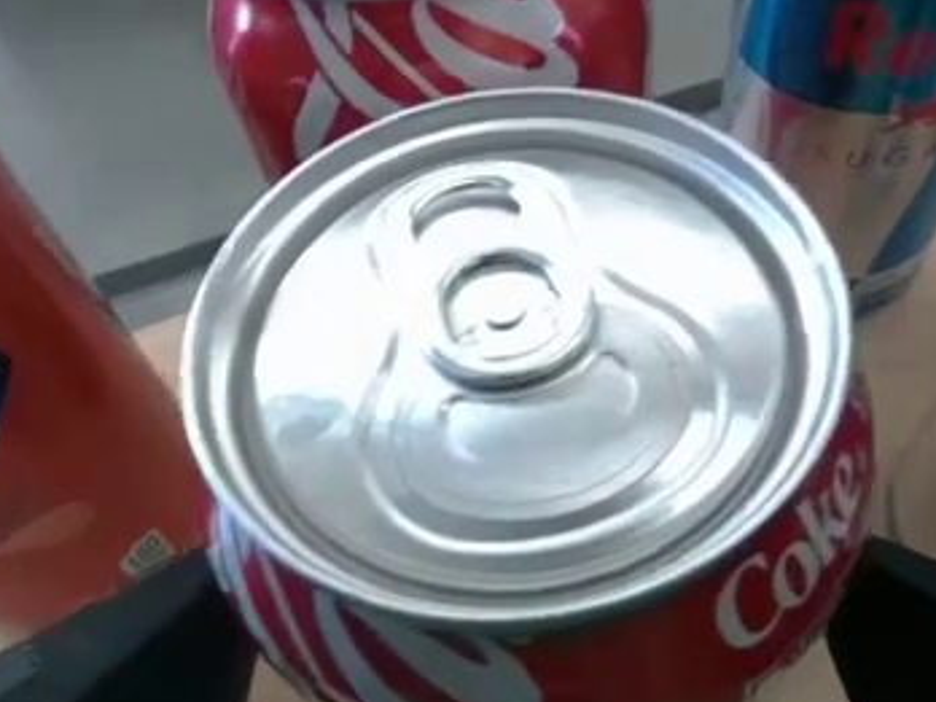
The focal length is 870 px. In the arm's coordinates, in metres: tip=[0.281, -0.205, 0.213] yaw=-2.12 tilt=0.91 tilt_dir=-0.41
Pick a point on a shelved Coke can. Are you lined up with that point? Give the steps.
Shelved Coke can: at (525, 485)
Where the gripper would land, going straight down: (569, 582)
Offset right in the image ≈ 0.000 m
Offset up in the image ≈ -0.010 m, ignoring height (the point only appears above the landing spot because of the viewpoint)
Image right, in the arm's axes = (cos(yaw), sin(yaw)) = (cos(-2.12), sin(-2.12)) = (-0.522, -0.853)
Image up, in the arm's axes = (-sin(yaw), cos(yaw)) = (0.853, -0.522)
Move = offset right × image right + offset up × image up = 0.000 × (-0.522, -0.853) + (-0.010) × (0.853, -0.522) = (-0.009, 0.005) m
Goal = tip + move = (0.281, -0.205) + (-0.009, 0.005) = (0.272, -0.200) m
Length of the move = √((-0.009)² + 0.005²) = 0.010 m
Lined up (within 0.02 m)? 0.010 < 0.02, so yes
